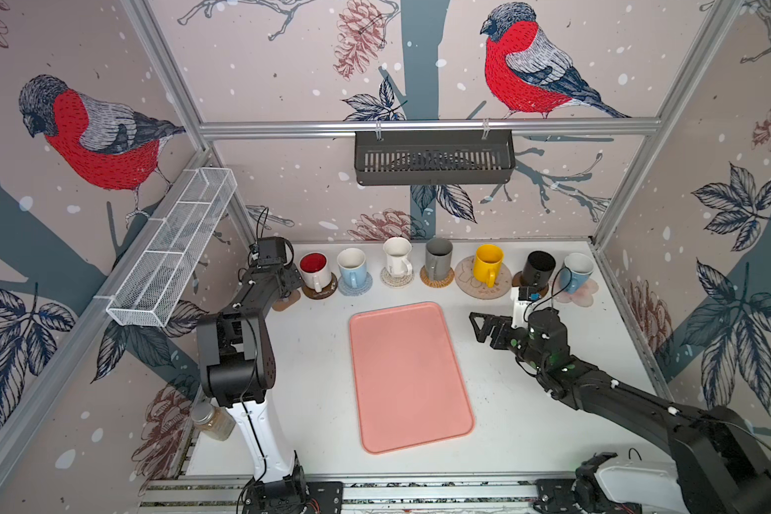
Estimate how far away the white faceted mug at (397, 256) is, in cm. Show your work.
Endpoints: (397, 236), (397, 277)
Actual span: about 12.2 cm
Span in pixels = 277 - 236 = 41 px
Focal length: about 360 px
Depth = focal length * actual span / span in pixels = 360 * 12.2 / 41 = 107.1 cm
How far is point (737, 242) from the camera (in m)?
0.723
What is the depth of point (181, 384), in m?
0.886
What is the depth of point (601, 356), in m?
0.960
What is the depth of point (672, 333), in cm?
92.1
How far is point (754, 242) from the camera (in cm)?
68.9
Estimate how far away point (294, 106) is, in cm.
92.4
